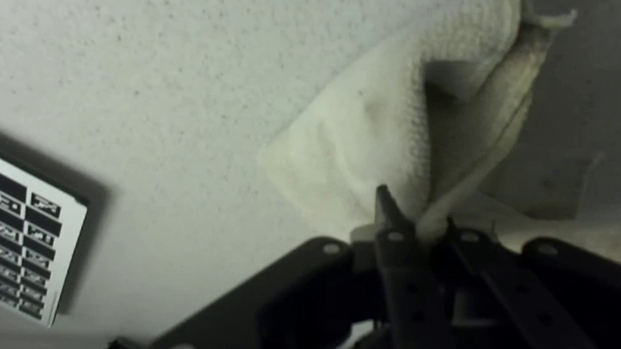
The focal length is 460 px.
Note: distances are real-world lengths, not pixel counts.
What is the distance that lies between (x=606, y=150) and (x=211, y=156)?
0.213 m

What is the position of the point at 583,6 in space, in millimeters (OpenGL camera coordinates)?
(99, 61, -164)

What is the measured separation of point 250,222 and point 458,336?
0.258 meters

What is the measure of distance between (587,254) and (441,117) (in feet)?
0.204

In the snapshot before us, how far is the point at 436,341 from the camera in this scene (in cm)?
8.2

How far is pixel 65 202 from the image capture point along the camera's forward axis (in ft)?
1.114

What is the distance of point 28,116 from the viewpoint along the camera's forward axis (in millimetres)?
309

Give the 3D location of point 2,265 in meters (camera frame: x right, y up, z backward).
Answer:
(-0.318, -0.093, -0.489)

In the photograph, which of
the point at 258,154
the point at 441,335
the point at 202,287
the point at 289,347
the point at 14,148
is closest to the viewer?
the point at 441,335

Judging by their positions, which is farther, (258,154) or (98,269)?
(98,269)

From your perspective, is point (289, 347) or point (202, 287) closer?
point (289, 347)

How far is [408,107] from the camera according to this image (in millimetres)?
146

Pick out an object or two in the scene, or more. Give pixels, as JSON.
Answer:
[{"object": "cloth", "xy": [353, 124]}]

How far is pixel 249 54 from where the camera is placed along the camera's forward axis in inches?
8.70

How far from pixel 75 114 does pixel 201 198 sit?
0.321 feet

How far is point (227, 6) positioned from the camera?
0.204 meters

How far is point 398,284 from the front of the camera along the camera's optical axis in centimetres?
10.0

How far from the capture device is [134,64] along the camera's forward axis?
24.7 cm
